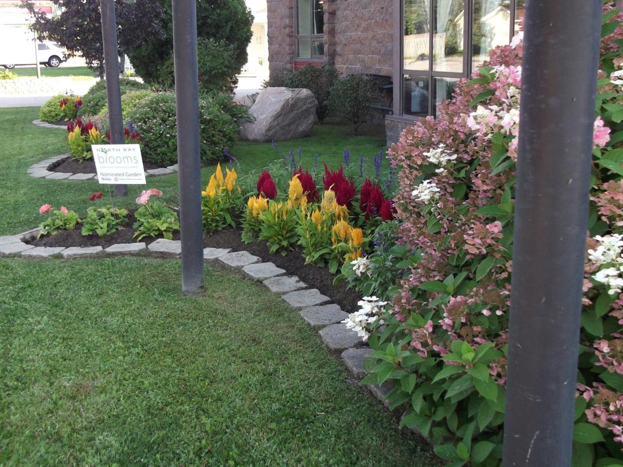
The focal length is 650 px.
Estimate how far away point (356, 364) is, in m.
3.182
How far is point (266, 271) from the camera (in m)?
4.555
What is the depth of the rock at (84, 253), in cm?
502.7
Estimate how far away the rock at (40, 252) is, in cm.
505.1
